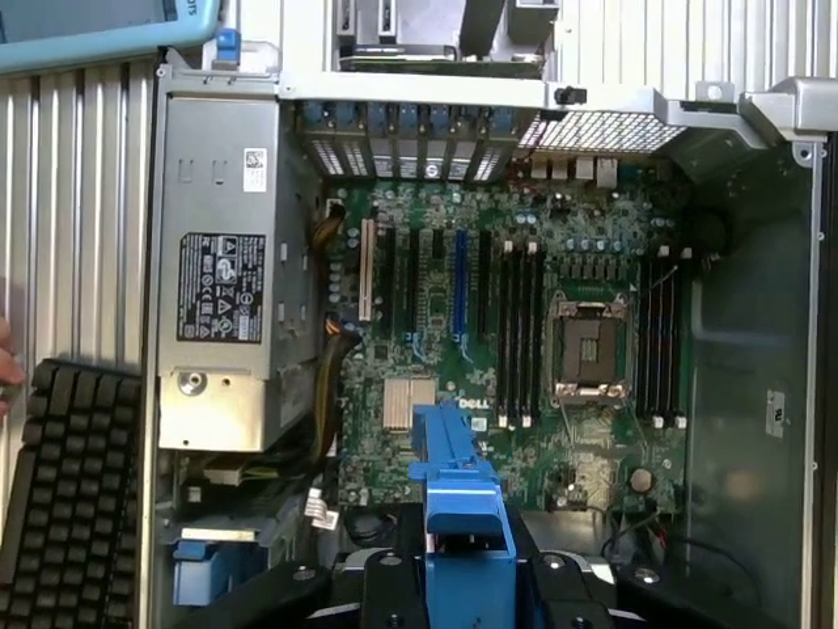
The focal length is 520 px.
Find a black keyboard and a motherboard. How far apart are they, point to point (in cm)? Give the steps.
Black keyboard: pixel (68, 553), depth ≈ 43.9 cm
Motherboard: pixel (513, 300), depth ≈ 45.4 cm
Gap across the image ≈ 44.3 cm
Depth gap = 45.4 - 43.9 = 1.5 cm
Distance = sqrt(gap across the image^2 + depth gap^2) = sqrt(44.3^2 + 1.5^2) = 44.3 cm
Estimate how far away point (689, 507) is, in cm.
45.3
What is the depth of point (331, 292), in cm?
44.7
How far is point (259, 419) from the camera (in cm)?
30.5
